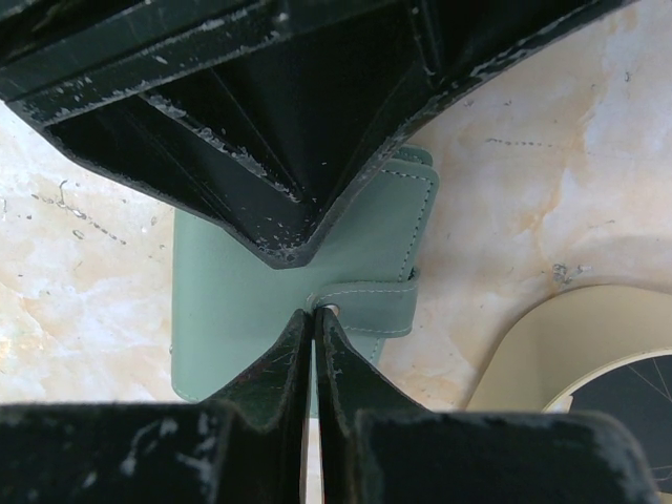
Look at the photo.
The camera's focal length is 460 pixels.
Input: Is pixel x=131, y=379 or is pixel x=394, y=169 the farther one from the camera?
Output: Pixel x=131, y=379.
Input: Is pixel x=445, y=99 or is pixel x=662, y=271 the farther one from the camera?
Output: Pixel x=662, y=271.
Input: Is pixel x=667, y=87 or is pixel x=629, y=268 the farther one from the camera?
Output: Pixel x=629, y=268.
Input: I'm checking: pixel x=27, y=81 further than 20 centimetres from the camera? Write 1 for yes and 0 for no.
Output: 0
